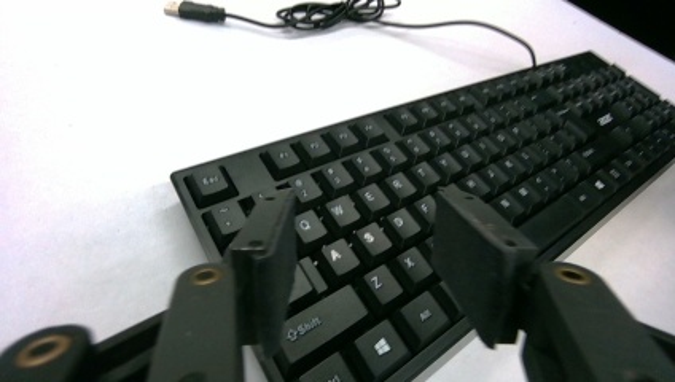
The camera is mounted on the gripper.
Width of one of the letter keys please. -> The true width of one of the letter keys is 0.015 m.
